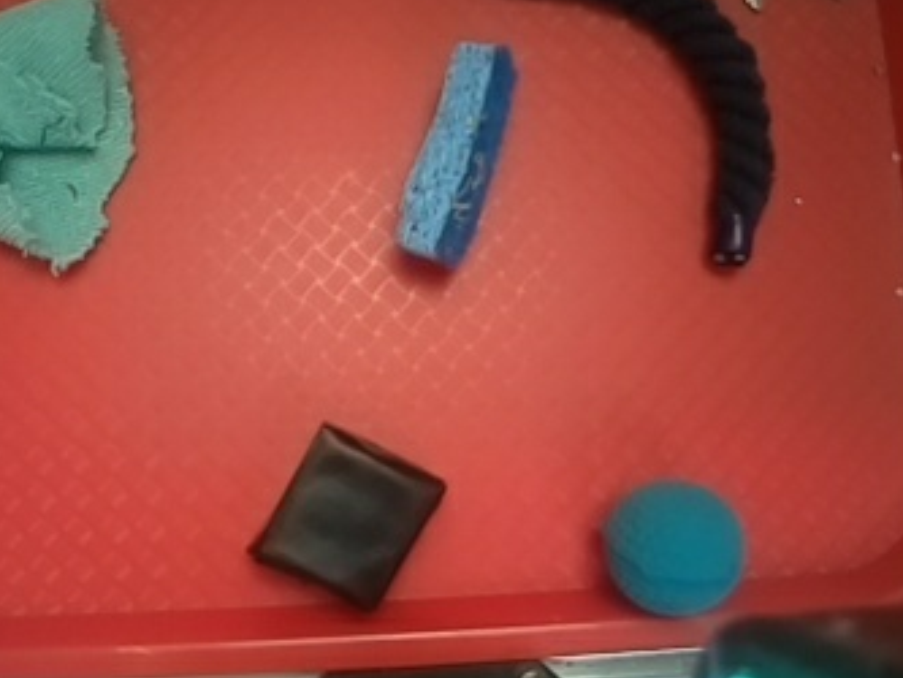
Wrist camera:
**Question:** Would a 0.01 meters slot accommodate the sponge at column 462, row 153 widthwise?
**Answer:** No.

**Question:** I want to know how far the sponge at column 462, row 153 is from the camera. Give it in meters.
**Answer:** About 0.258 meters.

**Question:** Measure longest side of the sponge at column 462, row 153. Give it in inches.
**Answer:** About 2.6 inches.

